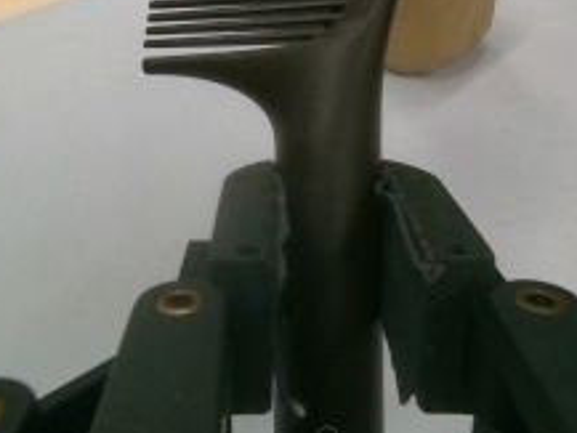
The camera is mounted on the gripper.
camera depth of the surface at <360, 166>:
0.089 metres
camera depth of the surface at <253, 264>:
0.074 metres
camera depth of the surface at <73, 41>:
0.318 metres
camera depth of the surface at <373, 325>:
0.092 metres
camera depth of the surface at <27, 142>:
0.270 metres
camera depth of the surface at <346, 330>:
0.090 metres
